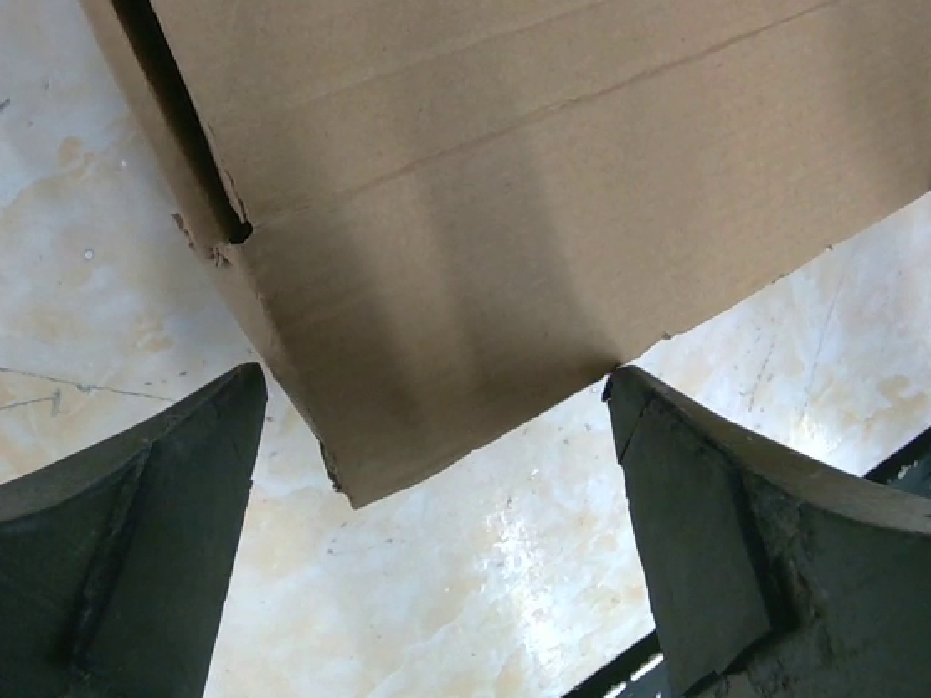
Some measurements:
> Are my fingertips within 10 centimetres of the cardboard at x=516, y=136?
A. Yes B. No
A
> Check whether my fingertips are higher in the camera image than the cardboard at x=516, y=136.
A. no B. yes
A
